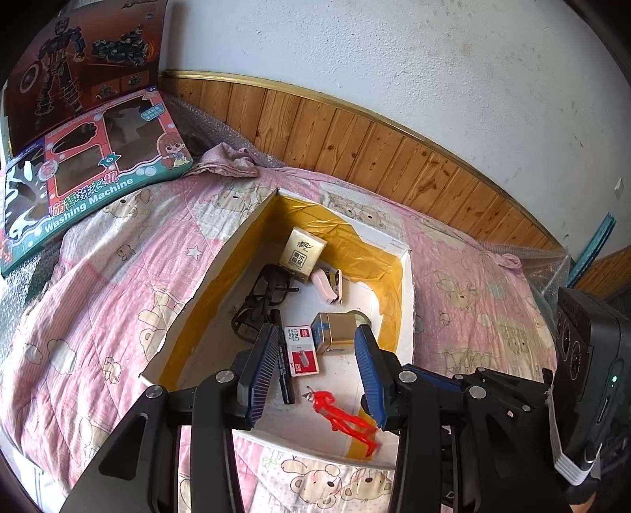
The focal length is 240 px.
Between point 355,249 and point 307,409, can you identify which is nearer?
point 307,409

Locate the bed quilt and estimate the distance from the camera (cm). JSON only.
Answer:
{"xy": [118, 276], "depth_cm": 28.9}

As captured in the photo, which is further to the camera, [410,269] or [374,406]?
[410,269]

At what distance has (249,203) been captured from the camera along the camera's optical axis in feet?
1.61

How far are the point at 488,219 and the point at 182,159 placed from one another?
0.89 m

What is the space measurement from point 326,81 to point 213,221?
1.386 ft

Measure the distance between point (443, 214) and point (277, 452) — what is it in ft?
2.45

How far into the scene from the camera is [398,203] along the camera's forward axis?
67.4 cm

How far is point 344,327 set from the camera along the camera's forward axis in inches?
12.33

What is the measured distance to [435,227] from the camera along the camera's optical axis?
26.93 inches

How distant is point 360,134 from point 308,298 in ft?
1.44

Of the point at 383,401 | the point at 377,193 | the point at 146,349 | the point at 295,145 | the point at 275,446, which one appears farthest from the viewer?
the point at 377,193

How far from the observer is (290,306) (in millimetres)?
361

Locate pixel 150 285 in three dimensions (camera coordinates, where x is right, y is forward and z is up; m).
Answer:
(-0.249, 0.303, -0.026)

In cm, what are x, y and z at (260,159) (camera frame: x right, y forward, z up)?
(-14.8, 59.5, 29.2)

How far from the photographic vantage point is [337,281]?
39.8 cm

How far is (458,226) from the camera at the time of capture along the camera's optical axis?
0.70 meters

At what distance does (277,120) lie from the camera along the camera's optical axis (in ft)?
1.75
